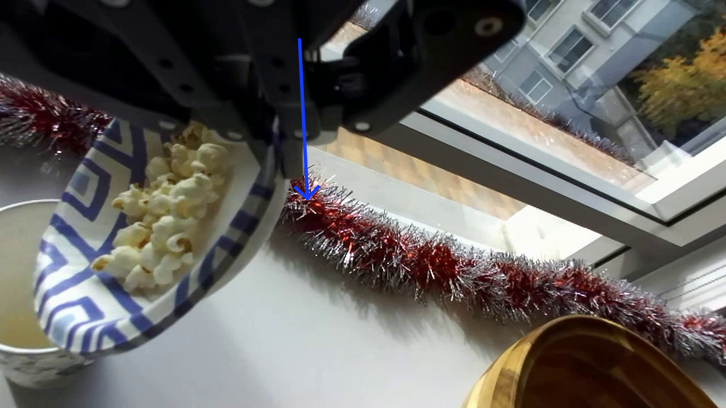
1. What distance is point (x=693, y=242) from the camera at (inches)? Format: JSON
{"answer_in": 30.5}
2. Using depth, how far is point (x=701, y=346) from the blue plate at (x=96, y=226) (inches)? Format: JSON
{"answer_in": 31.6}
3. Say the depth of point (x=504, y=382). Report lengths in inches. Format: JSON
{"answer_in": 11.2}
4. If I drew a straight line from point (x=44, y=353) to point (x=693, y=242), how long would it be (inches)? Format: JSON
{"answer_in": 37.9}
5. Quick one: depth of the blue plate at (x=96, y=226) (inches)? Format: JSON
{"answer_in": 7.4}
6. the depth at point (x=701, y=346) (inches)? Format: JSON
{"answer_in": 24.9}
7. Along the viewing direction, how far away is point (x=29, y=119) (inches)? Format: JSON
{"answer_in": 14.1}
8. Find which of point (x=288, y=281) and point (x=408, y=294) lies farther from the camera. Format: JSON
{"answer": "point (x=408, y=294)"}
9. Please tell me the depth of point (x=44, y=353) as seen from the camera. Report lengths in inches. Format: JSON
{"answer_in": 8.1}
